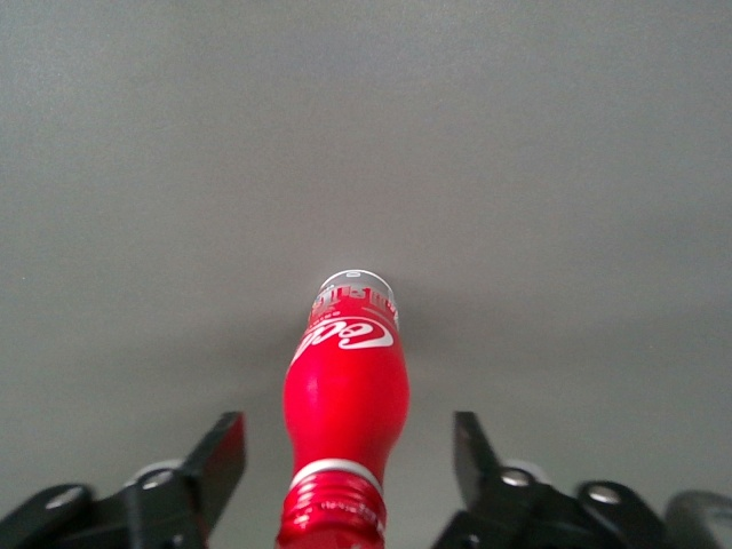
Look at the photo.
Seen from the camera, of point (154,490) and point (87,414) the further one is point (87,414).
